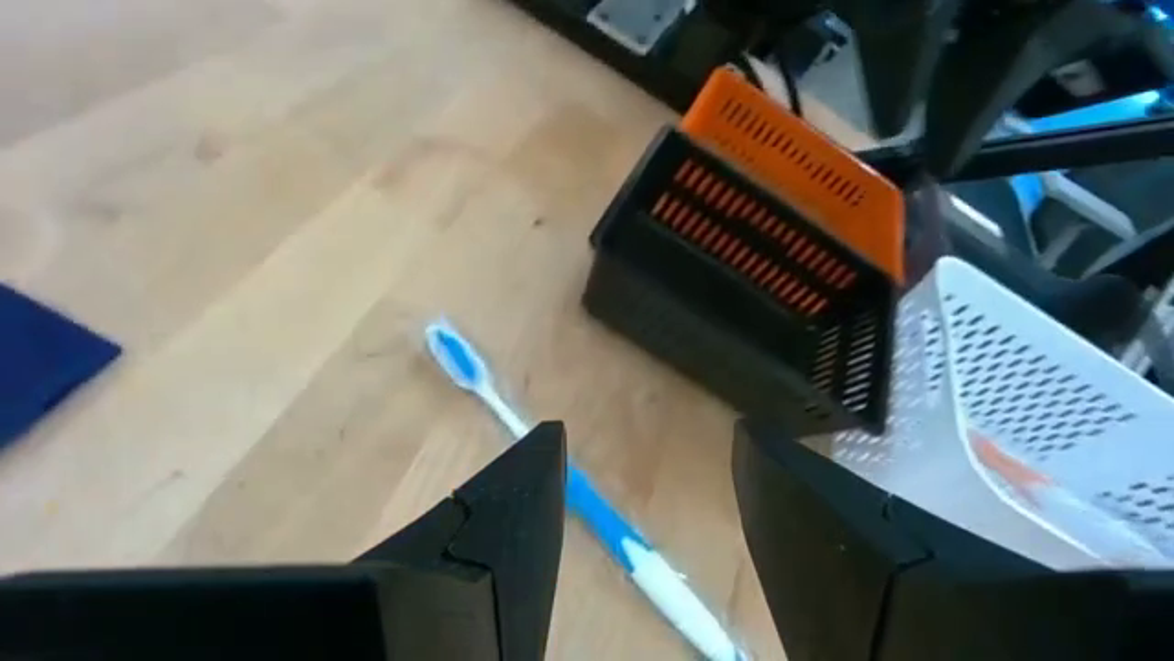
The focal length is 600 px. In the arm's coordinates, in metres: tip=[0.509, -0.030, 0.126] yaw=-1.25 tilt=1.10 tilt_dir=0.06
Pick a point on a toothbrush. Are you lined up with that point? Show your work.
Toothbrush: pixel (663, 584)
Where the gripper would land, going straight down: (454, 609)
Error right in the picture: about 0.080 m
Error up in the picture: about 0.018 m
Picture right, in the arm's axes = (cos(yaw), sin(yaw)) = (cos(-1.25), sin(-1.25)) = (0.315, -0.949)
Picture up, in the arm's axes = (-sin(yaw), cos(yaw)) = (0.949, 0.315)
Move = error right * picture right + error up * picture up = 0.080 * (0.315, -0.949) + 0.018 * (0.949, 0.315) = (0.042, -0.070) m
New position = tip + move = (0.509, -0.030) + (0.042, -0.070) = (0.551, -0.100) m
Length of the move = sqrt(0.042^2 + (-0.070)^2) = 0.082 m
Lined up (within 0.02 m)? 0.082 >= 0.02, so no
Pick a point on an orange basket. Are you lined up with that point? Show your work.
Orange basket: pixel (813, 173)
Where the gripper would land, going straight down: (454, 609)
Error right in the picture: about 0.191 m
Error up in the picture: about 0.289 m
Picture right, in the arm's axes = (cos(yaw), sin(yaw)) = (cos(-1.25), sin(-1.25)) = (0.315, -0.949)
Picture up, in the arm's axes = (-sin(yaw), cos(yaw)) = (0.949, 0.315)
Move = error right * picture right + error up * picture up = 0.191 * (0.315, -0.949) + 0.289 * (0.949, 0.315) = (0.334, -0.090) m
New position = tip + move = (0.509, -0.030) + (0.334, -0.090) = (0.843, -0.120) m
Length of the move = sqrt(0.334^2 + (-0.090)^2) = 0.346 m
Lined up (within 0.02 m)? 0.346 >= 0.02, so no
